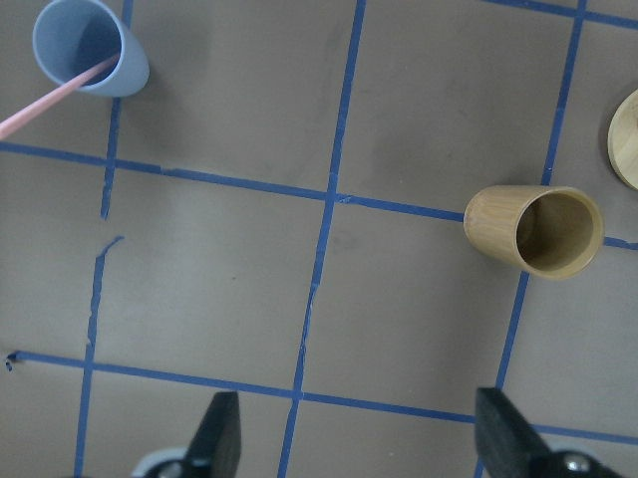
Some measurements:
> Let me check the distance from pixel 168,405 to pixel 607,389.
A: 0.310 m
B: 0.106 m
C: 0.181 m
D: 0.531 m
D
> Tell me the distance from the camera to pixel 191,189.
A: 0.519 m
B: 0.237 m
A
> How far back from the lens is pixel 586,404?
A: 0.564 m
B: 1.096 m
C: 2.128 m
D: 0.291 m
A
> What's the straight distance from pixel 293,277 over to pixel 39,422?
A: 0.586 m
B: 0.355 m
C: 0.968 m
B
> Give me the depth of pixel 168,405.
A: 0.876 m
B: 0.351 m
C: 0.554 m
C
> Checking: how far is pixel 39,422 from my camera right now?
A: 0.554 m
B: 0.910 m
A
